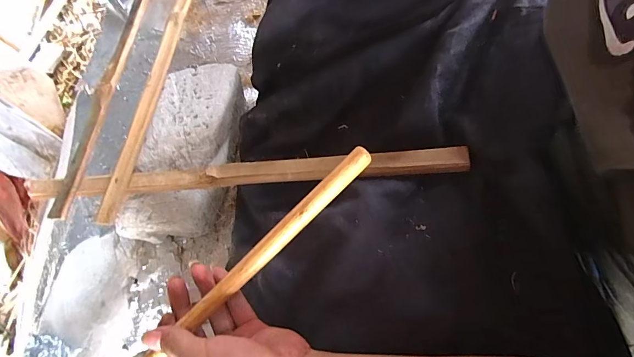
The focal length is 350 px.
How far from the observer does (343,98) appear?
0.393 meters

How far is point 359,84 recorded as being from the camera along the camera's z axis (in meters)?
0.385

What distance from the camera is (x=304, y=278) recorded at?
308 mm

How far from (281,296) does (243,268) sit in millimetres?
51

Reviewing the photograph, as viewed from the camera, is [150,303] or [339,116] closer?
[339,116]

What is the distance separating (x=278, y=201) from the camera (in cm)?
39.4

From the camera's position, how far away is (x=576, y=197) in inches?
11.72

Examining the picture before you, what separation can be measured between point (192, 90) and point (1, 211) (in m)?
0.871

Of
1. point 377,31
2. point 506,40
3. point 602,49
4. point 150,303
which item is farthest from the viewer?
point 150,303

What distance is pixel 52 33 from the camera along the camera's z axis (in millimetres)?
1174

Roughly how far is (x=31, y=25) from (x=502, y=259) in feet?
4.948

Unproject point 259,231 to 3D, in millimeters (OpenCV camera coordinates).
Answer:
(-64, 59, 382)

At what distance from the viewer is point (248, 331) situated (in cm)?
28.3

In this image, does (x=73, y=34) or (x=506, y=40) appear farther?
(x=73, y=34)

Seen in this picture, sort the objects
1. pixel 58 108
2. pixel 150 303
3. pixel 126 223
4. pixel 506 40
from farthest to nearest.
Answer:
pixel 58 108 → pixel 150 303 → pixel 126 223 → pixel 506 40

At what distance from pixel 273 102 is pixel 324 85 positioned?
2.78 inches

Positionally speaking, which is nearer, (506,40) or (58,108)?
(506,40)

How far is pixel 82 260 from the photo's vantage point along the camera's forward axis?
0.488 m

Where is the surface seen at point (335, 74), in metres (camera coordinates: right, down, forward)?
(0.020, -0.115, 0.383)

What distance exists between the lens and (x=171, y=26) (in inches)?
18.95

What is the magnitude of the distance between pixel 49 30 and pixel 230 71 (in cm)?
112.2

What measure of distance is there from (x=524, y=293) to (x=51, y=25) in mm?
1522

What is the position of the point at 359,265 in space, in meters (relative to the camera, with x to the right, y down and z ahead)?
(0.039, 0.078, 0.312)
